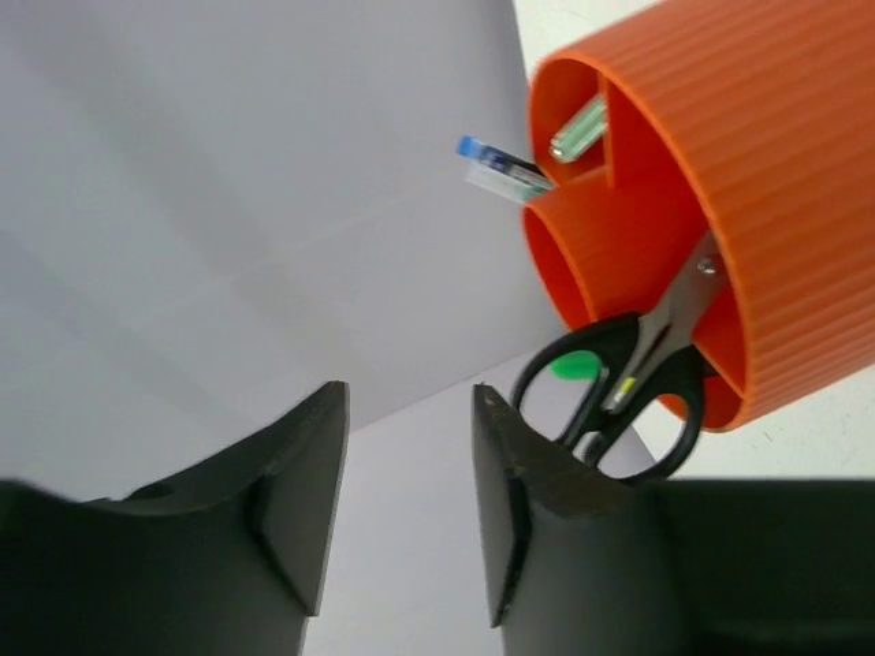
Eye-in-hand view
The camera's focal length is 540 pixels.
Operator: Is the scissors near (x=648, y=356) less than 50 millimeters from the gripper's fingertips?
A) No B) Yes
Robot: A
